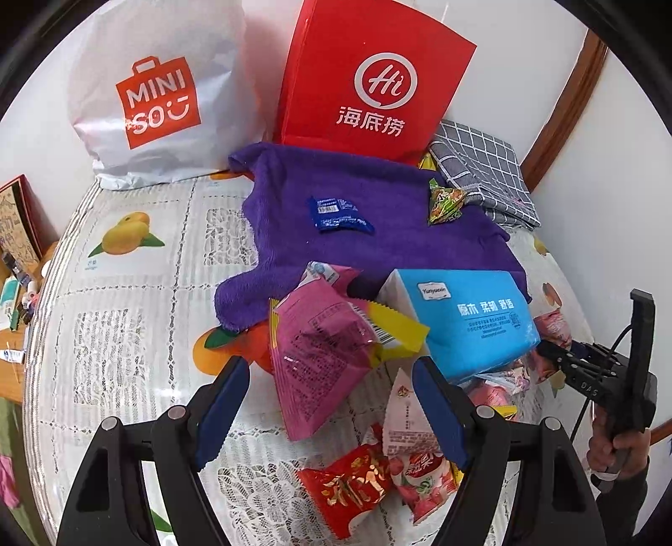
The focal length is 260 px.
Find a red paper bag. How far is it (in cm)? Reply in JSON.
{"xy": [374, 72], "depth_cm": 22.7}
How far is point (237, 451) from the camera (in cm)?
13.6
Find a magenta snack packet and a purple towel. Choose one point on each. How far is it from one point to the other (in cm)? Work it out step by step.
Magenta snack packet: at (325, 342), depth ≈ 14.3 cm
Purple towel: at (390, 194), depth ≈ 34.5 cm
Difference across the image ≈ 19.0 cm
Depth difference = 34.5 − 14.3 = 20.2 cm
Straight-line distance = √(difference across the image² + depth difference²) = √(19.0² + 20.2²) = 27.7 cm
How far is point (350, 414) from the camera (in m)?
0.171
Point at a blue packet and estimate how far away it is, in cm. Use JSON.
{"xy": [330, 213], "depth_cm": 26.2}
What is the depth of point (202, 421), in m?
0.066
